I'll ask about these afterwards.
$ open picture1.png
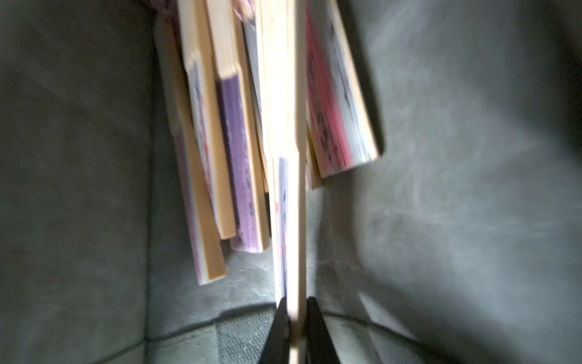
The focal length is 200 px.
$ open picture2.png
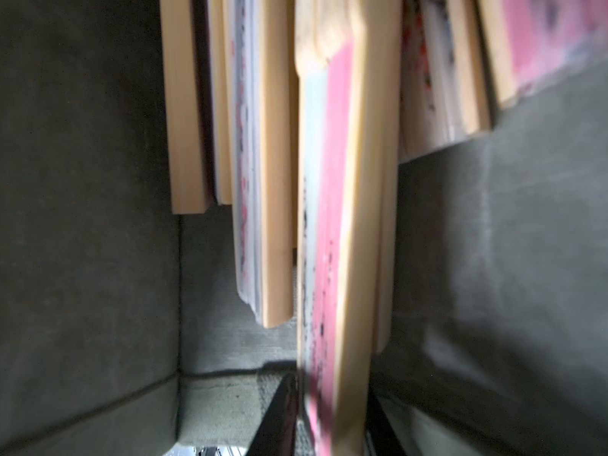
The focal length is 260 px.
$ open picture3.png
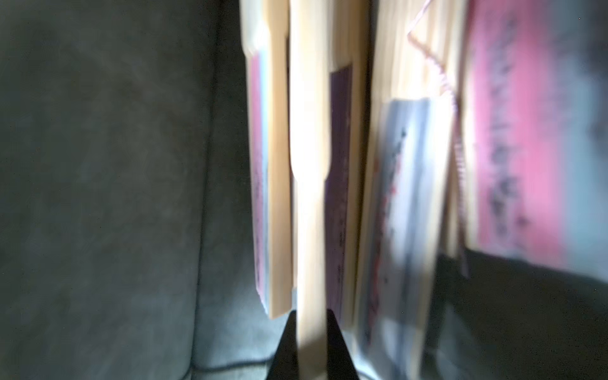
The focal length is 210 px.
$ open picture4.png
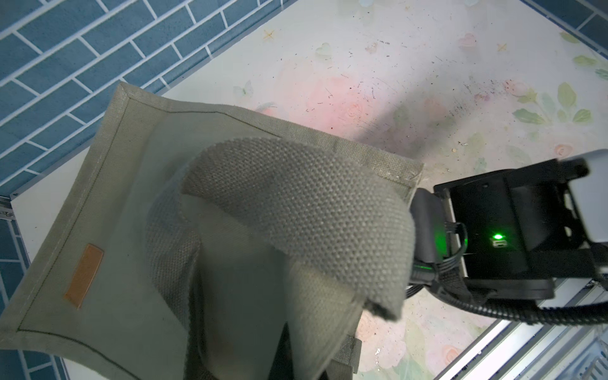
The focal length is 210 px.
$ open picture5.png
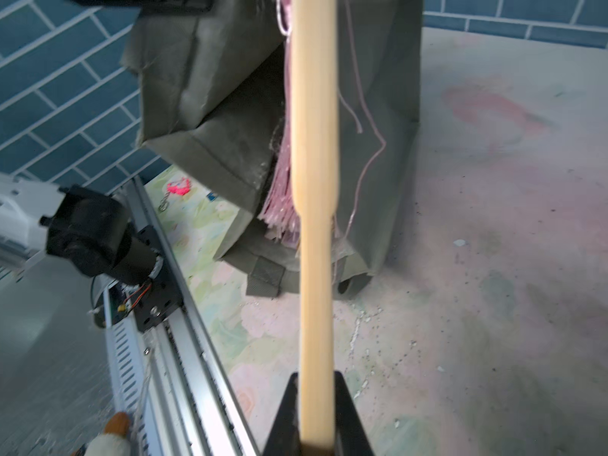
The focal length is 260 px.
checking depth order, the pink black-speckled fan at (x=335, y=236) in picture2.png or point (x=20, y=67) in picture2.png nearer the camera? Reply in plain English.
I'd say the pink black-speckled fan at (x=335, y=236) in picture2.png.

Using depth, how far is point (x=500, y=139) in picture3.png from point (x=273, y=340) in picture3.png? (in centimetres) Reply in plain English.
About 12.7cm.

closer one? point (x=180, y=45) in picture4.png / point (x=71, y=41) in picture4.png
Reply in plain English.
Point (x=71, y=41) in picture4.png is in front.

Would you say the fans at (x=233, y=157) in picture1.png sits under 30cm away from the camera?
yes

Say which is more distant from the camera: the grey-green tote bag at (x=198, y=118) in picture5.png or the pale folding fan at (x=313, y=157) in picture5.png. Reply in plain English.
The grey-green tote bag, by depth.

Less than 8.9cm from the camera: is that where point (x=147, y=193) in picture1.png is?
no

